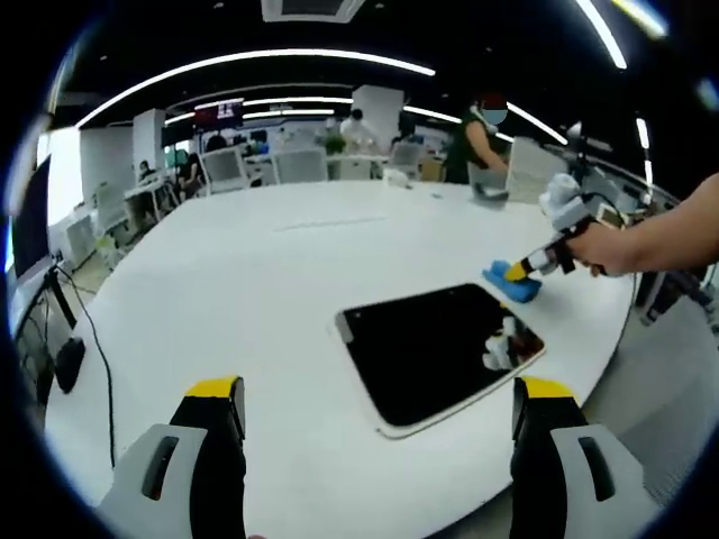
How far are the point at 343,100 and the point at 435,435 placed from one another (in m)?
6.149

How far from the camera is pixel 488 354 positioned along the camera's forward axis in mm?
231

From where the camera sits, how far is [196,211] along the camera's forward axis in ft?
2.207

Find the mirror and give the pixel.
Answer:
[436,350]

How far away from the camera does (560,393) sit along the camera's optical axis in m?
0.074

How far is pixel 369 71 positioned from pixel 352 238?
5.244 metres

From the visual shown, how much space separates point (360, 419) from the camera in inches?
6.71

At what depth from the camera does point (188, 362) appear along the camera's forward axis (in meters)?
0.188

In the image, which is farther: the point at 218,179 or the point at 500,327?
the point at 218,179

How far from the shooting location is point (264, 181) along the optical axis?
7.444 ft

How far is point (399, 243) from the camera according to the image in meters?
0.480

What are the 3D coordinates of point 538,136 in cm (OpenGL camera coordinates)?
(412.4, 346.1, -411.2)

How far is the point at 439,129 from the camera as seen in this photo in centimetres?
490.4

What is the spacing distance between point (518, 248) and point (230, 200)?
3.259 ft

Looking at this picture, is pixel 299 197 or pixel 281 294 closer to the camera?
pixel 281 294

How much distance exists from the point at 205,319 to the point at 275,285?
0.381ft

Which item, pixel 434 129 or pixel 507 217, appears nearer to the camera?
pixel 507 217

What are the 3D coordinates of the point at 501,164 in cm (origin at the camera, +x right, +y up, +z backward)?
(76.8, 66.2, -116.7)

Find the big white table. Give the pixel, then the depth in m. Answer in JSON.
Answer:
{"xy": [225, 292], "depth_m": 0.300}
